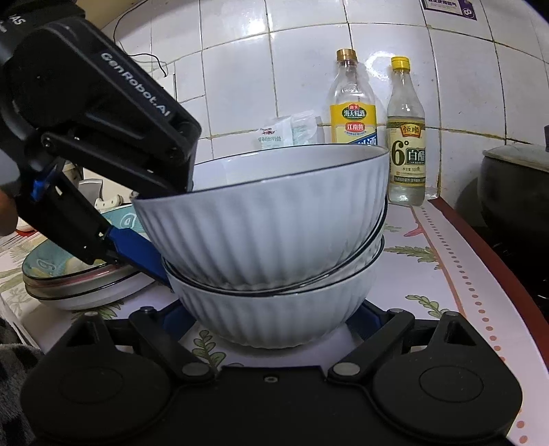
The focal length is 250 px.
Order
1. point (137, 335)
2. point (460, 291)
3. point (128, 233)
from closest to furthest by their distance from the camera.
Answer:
point (137, 335)
point (128, 233)
point (460, 291)

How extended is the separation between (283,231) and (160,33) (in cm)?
67.4

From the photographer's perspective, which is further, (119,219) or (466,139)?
(466,139)

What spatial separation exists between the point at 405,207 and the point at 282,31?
0.393 meters

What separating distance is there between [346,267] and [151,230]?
6.5cm

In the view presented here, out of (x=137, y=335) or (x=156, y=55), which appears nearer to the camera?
(x=137, y=335)

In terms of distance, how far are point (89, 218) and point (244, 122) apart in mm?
418

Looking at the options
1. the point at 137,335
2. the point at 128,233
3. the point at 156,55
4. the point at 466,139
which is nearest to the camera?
the point at 137,335

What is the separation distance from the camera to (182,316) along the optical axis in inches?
4.55

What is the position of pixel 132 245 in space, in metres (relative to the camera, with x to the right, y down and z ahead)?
(-0.078, 0.004, 0.130)

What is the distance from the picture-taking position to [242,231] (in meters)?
0.064

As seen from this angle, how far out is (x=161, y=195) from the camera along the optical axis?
8.5 cm

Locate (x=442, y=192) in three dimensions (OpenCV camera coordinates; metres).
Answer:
(0.322, -0.085, 0.391)

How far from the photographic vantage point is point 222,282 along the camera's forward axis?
7.7 cm

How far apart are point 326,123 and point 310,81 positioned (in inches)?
3.35

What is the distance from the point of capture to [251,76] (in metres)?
0.426

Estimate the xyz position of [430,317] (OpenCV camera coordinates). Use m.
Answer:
(0.108, 0.053, 0.141)

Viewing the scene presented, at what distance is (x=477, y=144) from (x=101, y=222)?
1.790ft

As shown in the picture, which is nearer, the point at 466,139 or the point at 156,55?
the point at 466,139

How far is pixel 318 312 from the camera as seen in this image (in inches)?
3.33

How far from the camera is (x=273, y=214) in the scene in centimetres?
6.2

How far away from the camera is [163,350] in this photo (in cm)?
6.4

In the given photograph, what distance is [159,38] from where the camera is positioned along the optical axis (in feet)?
1.430
